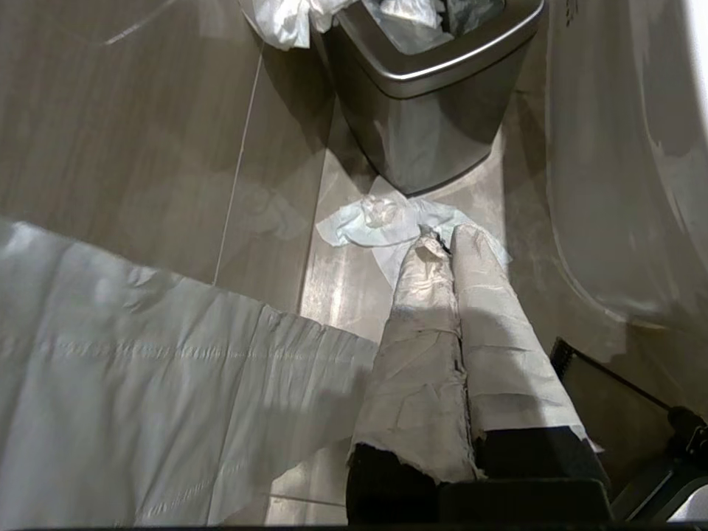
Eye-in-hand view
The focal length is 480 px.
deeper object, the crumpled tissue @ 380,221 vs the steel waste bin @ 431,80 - the crumpled tissue
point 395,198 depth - 0.67 metres
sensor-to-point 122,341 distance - 0.13 metres
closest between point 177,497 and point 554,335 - point 177,497
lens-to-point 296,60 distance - 0.54 metres
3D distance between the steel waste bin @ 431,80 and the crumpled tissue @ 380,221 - 0.28 metres
